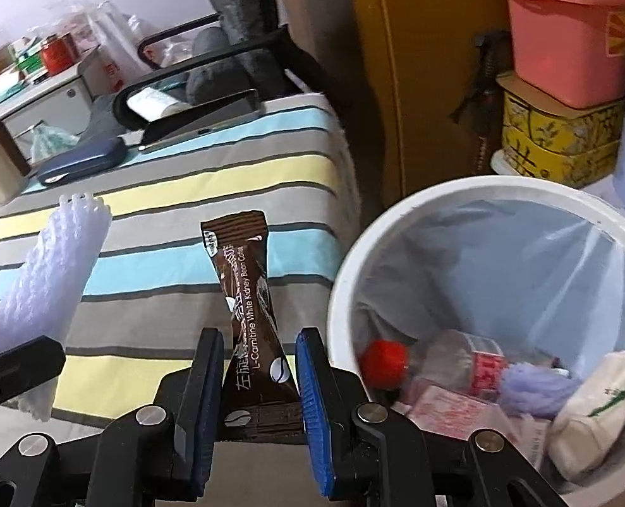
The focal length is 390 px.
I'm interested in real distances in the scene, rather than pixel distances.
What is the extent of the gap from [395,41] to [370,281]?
0.506 meters

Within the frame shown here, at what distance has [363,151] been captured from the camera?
813mm

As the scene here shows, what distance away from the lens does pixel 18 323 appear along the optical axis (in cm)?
13.0

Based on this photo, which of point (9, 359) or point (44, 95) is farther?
point (44, 95)

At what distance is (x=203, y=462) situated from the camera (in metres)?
0.071

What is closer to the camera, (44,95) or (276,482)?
(276,482)

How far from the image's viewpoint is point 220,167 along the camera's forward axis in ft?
1.218

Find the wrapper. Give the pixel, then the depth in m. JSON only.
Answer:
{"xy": [258, 331], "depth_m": 0.122}

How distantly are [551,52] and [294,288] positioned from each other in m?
0.595

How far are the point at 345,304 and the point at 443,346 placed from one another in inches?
3.04

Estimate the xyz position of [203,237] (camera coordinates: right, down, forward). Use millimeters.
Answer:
(-44, -7, 154)

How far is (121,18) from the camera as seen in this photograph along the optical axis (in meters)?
0.933

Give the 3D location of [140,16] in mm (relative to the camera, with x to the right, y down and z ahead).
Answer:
(-538, -790, 1013)

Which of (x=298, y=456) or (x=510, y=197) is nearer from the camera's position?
(x=298, y=456)

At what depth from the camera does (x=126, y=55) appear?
0.963 meters

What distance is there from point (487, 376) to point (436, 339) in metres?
0.045

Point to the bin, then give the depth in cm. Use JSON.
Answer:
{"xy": [390, 268], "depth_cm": 27.8}

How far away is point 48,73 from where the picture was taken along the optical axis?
0.751m

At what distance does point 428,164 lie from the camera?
0.769m
